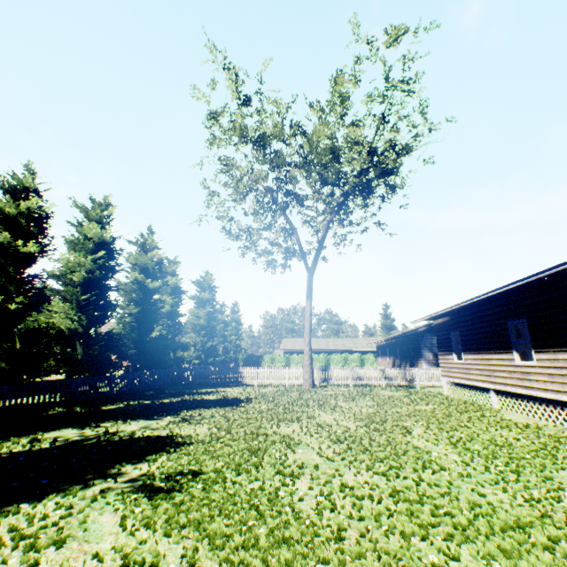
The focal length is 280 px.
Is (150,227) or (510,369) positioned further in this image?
(150,227)

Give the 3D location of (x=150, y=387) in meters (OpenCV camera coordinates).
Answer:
(-9.09, 7.10, 19.33)

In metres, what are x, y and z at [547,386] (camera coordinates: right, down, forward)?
(8.58, 3.35, 9.20)

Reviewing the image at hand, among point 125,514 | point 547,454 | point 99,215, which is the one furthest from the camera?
point 99,215

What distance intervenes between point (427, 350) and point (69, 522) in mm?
26840

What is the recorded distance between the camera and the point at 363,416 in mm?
10055

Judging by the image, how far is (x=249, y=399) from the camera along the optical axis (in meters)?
15.0

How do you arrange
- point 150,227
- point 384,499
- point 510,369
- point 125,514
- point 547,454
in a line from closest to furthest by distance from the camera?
point 125,514, point 384,499, point 547,454, point 510,369, point 150,227

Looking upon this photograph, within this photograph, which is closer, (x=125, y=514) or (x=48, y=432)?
(x=125, y=514)

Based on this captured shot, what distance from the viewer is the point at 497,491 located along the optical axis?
15.4 ft

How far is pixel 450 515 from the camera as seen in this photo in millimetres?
3910

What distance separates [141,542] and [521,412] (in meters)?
13.7

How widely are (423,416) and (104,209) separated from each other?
21.0 metres

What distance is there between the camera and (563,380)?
8625mm

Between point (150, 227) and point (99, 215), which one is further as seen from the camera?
point (150, 227)

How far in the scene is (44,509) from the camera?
4.11 m

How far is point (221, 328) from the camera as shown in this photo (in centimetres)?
4384

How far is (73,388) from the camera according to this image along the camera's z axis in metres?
13.4

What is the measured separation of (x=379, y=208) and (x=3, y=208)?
24720mm

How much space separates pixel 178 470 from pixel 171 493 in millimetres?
1157

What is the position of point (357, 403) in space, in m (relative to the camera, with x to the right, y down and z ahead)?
(3.54, 5.75, 13.58)

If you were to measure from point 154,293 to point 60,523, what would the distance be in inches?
788

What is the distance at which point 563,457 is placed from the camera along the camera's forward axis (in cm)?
606
